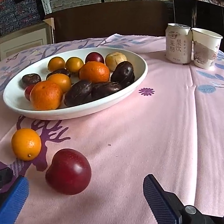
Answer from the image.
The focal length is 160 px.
Q: Compared with the surface at (17, 32), is the can @ (178, 43) closer to the camera?
a. No
b. Yes
A: b. Yes
Q: how much further is the surface at (204, 149) than the surface at (170, 205) from the cam
a. 0.085 metres
b. 0.044 metres
A: a. 0.085 metres
Q: which is nearer, the surface at (58, 103) or the surface at (76, 39)
a. the surface at (58, 103)
b. the surface at (76, 39)
A: a. the surface at (58, 103)
Q: For this image, is the camera closer to the surface at (117, 76) or not, when compared with the surface at (16, 79)?
a. Yes
b. No
A: a. Yes
Q: how far is it the surface at (204, 149) to the surface at (58, 103)
a. 0.273 metres
b. 0.391 metres
c. 0.134 metres
d. 0.191 metres
A: d. 0.191 metres
